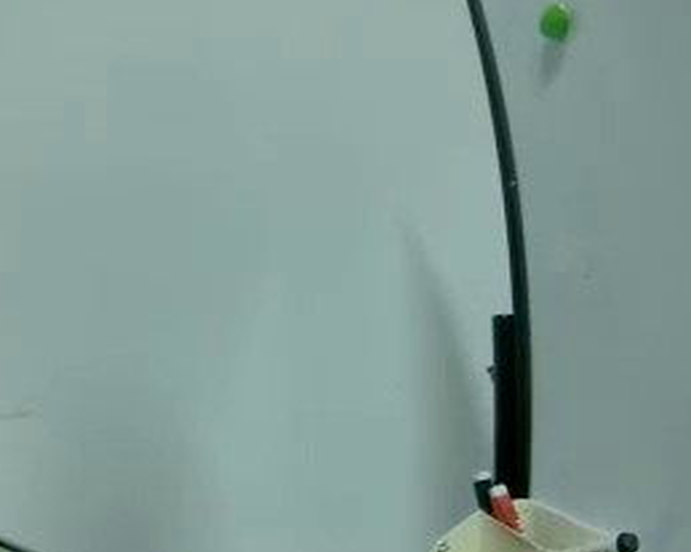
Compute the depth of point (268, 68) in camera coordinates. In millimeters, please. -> approximately 809mm
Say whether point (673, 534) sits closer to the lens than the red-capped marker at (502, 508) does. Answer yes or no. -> yes
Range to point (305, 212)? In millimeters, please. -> approximately 762mm
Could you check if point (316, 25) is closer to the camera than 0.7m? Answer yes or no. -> no
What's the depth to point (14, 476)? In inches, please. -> approximately 19.4in
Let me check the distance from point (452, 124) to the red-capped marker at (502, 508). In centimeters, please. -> approximately 84.2cm
